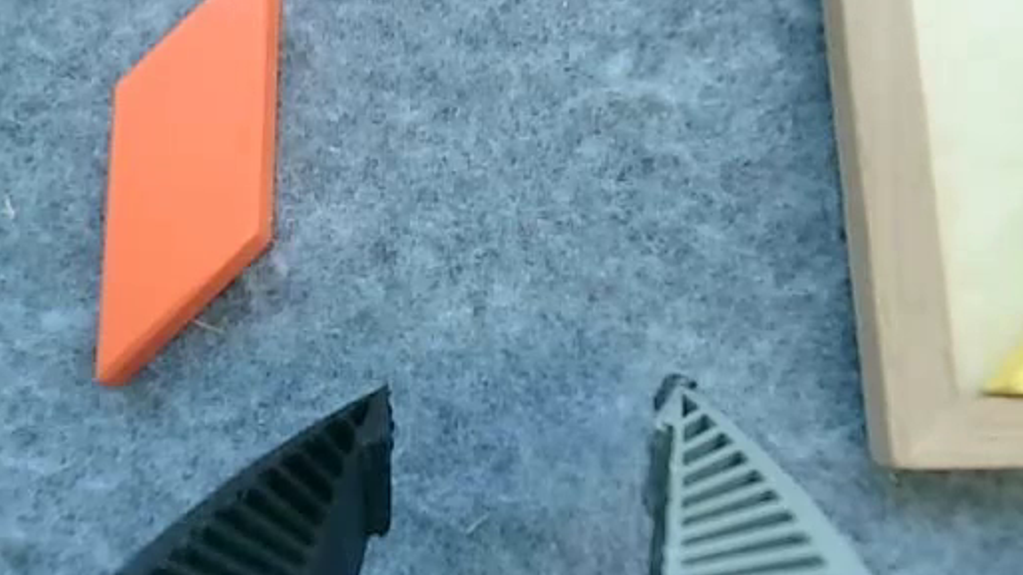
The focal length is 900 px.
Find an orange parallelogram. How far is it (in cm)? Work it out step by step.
Position in the image: (194, 118)
Opposite edges: (110, 162), (273, 172)
Size in pixels = √((273 − 110)² + (172 − 162)²) = 163 px
Physical size ≈ 2.6 cm
Depth = focal length × physical size ÷ size in pixels = 900 × 2.6 ÷ 163 = 14.4 cm
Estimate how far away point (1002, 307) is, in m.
0.127
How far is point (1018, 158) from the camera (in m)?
0.131
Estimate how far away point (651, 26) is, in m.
0.143
